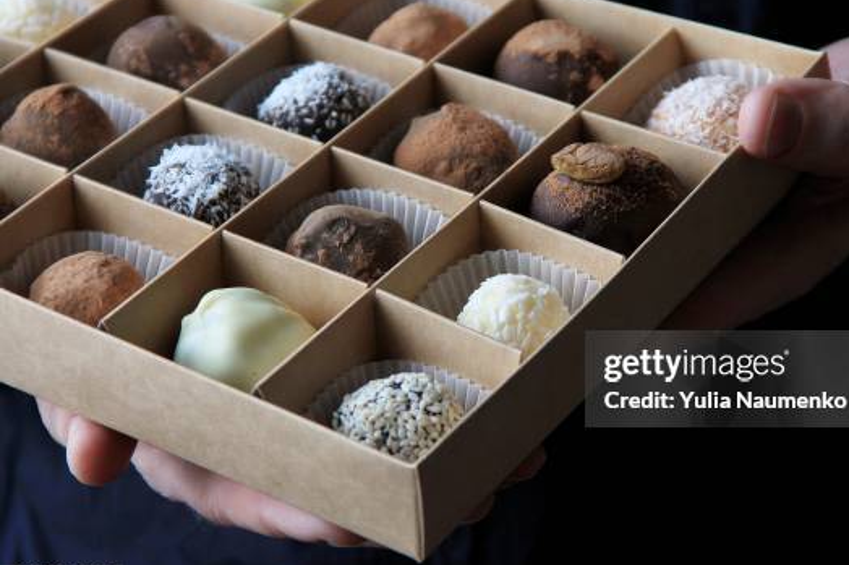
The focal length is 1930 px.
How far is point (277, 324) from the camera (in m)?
0.405
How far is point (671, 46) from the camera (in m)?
0.480
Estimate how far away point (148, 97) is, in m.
0.471
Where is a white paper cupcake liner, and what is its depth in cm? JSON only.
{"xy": [501, 264], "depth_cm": 43.4}
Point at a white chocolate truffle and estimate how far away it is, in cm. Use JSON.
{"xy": [240, 337], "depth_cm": 39.9}
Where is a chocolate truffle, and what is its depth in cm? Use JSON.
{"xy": [608, 195], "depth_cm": 43.2}
